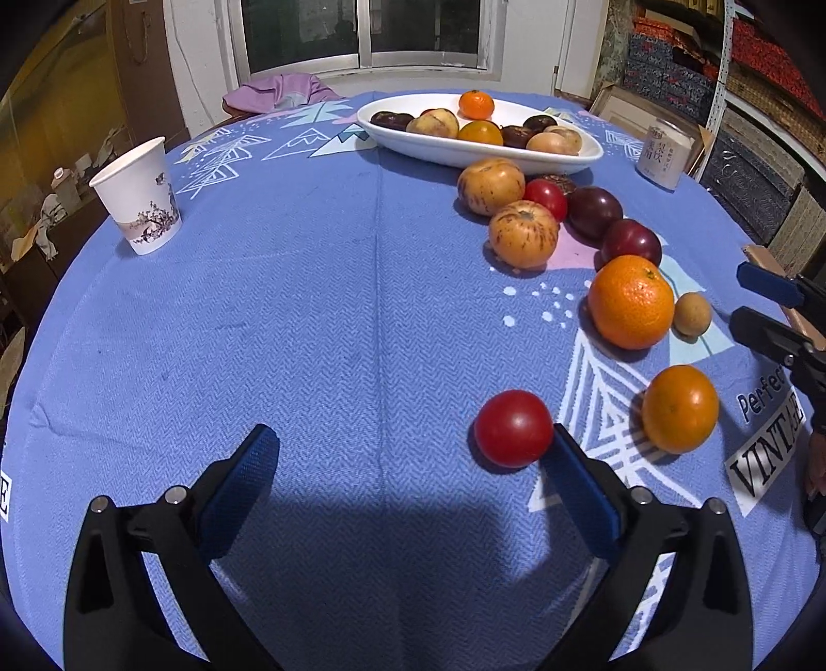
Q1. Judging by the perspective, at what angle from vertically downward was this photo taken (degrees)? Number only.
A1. 37

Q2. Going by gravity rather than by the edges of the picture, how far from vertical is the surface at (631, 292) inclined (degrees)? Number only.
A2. 50

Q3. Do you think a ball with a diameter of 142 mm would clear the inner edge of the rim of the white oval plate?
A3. Yes

